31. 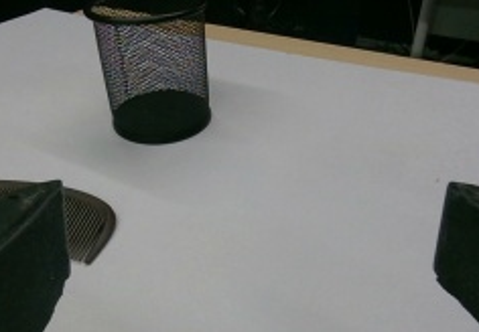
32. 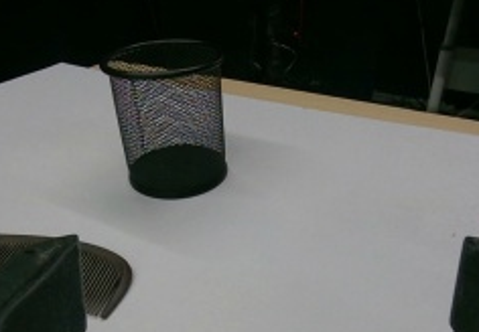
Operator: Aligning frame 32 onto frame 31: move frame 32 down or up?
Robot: up
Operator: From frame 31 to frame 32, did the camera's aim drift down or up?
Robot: up
